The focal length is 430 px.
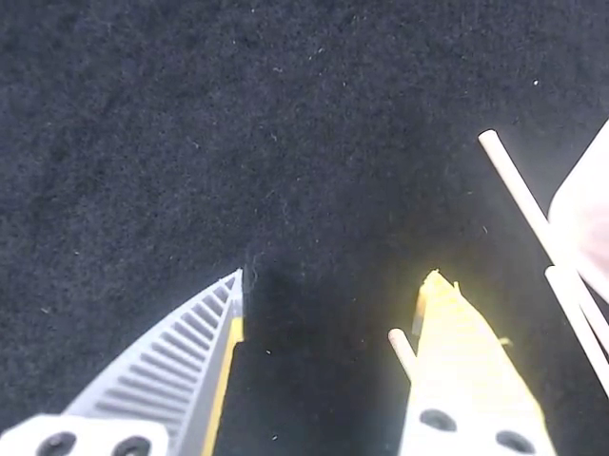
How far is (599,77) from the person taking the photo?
6.95 inches

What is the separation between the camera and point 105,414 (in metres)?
0.070

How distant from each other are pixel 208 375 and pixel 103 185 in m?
0.080

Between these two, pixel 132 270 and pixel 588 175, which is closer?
pixel 132 270

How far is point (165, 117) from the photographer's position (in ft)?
0.462

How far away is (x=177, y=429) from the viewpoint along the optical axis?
6.8 centimetres

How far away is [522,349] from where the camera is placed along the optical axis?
0.171 metres

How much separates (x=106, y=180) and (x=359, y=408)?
0.116 m

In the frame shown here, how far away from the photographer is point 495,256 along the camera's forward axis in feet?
0.550

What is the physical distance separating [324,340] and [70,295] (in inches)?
3.32

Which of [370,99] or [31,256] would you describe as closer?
[31,256]

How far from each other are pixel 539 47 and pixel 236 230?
13.9 centimetres

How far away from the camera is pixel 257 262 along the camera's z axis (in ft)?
0.484

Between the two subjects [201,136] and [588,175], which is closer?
[201,136]

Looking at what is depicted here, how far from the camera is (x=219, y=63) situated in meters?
0.144

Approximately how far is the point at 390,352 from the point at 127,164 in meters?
0.112

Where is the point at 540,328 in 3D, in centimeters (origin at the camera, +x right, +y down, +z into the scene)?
(9.8, 4.2, 17.3)

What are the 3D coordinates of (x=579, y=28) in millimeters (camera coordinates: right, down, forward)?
(115, -79, 174)

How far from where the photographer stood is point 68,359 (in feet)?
0.444

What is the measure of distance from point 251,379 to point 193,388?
2.94 inches

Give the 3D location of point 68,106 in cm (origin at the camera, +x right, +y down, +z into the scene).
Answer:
(-7.0, -3.6, 13.4)
